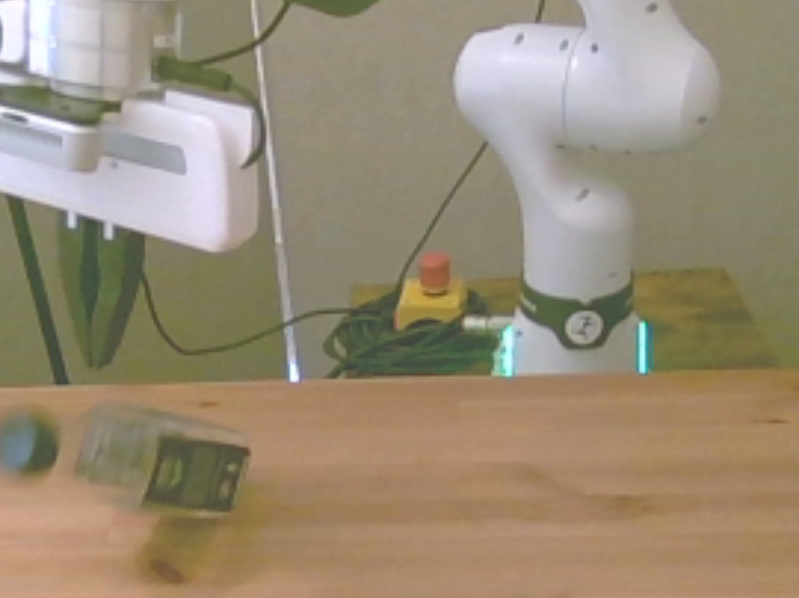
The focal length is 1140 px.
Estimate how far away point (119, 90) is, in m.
0.624
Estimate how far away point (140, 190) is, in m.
0.644
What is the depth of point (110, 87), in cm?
60.9
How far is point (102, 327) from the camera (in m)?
0.705
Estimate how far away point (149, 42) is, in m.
0.607
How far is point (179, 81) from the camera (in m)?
0.623
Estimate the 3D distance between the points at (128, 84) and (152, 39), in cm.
2.6
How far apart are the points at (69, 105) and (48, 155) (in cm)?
4.7
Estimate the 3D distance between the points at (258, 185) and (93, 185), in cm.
9.8
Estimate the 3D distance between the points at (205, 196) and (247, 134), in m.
0.041
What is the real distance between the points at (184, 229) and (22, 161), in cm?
11.6
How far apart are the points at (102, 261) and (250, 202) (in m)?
0.109
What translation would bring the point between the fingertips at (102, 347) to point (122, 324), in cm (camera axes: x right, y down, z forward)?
1.5, -1.4, -0.8
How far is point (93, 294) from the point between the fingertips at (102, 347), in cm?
4.1
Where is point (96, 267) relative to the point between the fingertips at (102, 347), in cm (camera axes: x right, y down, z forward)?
0.6, -4.4, -3.7
